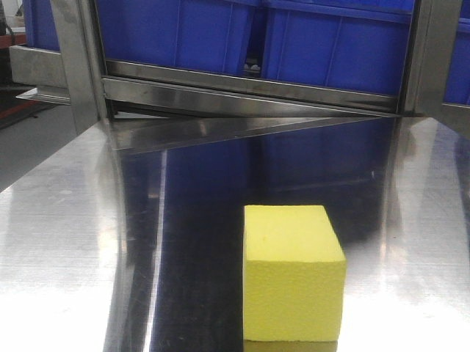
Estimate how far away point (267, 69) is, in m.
0.749
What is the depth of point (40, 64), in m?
0.715
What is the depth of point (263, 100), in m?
0.722
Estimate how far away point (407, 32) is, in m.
0.665
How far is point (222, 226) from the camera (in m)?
0.346
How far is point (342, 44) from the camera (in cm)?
71.4
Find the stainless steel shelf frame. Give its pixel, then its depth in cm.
(141, 108), 76.9 cm
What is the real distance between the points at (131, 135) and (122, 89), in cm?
9.1
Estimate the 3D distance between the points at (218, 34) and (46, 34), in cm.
35.7
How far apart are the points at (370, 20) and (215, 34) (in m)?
0.297
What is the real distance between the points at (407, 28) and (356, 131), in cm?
21.7
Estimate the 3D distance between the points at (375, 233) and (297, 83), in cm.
47.4
